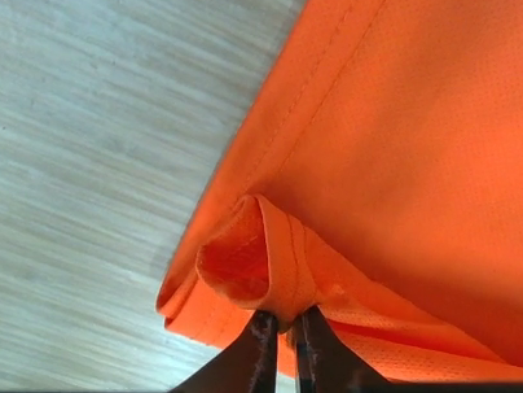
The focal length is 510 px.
fingertip-to-orange t-shirt at (x=505, y=125) distance - 8.3 centimetres
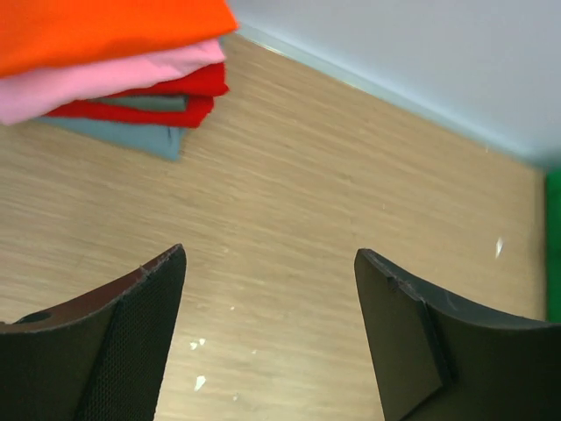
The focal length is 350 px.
fingertip-to-folded t-shirts at (x=105, y=53) distance - 26.8 centimetres
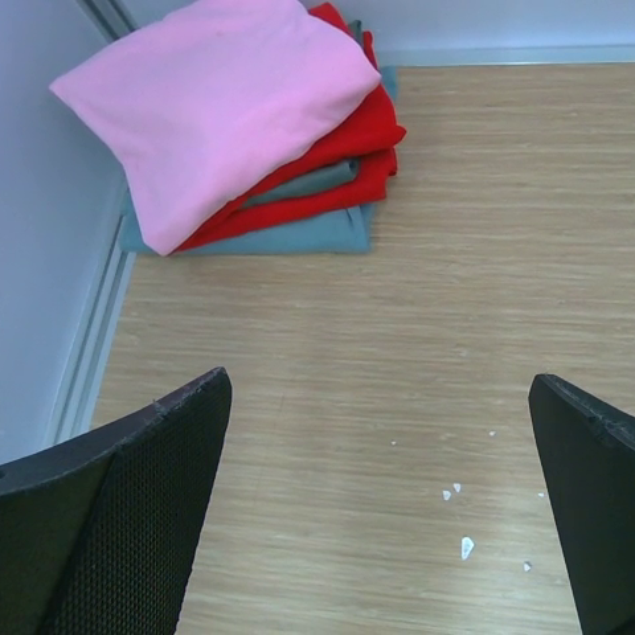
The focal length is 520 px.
fingertip-to-pink t-shirt at (x=224, y=99) distance - 35.0 centimetres
